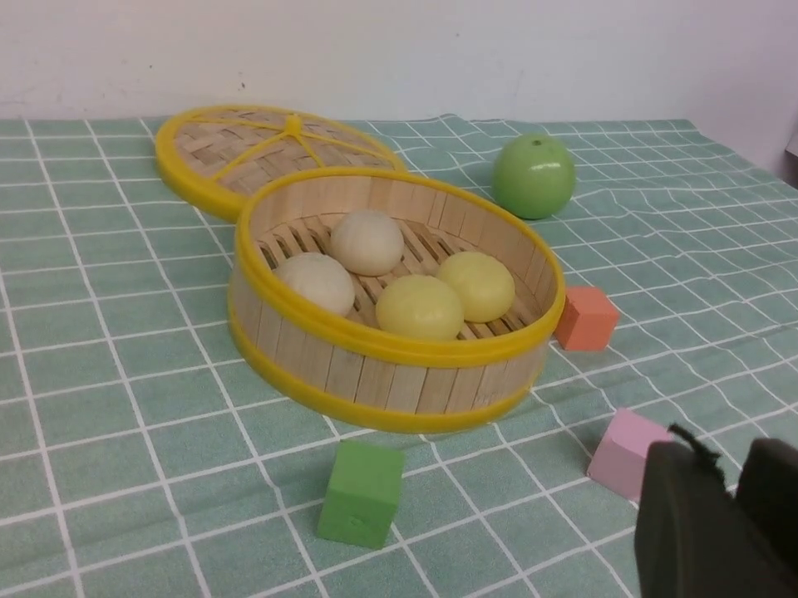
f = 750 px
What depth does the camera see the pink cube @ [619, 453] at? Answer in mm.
About 427 mm.
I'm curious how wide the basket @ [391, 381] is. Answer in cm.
About 19.9 cm.
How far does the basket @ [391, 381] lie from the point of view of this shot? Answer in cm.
About 42.6 cm.
